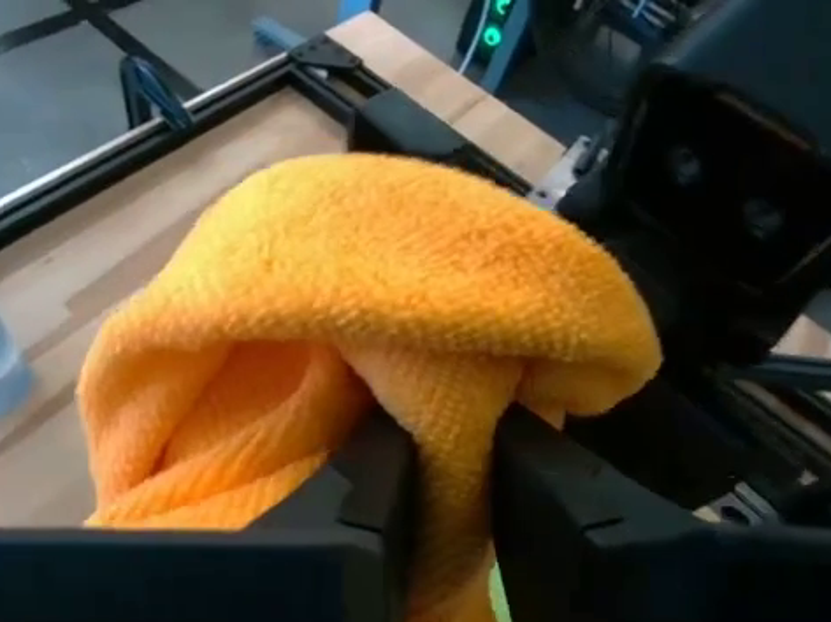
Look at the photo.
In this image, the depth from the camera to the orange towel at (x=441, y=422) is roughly 9 centimetres.
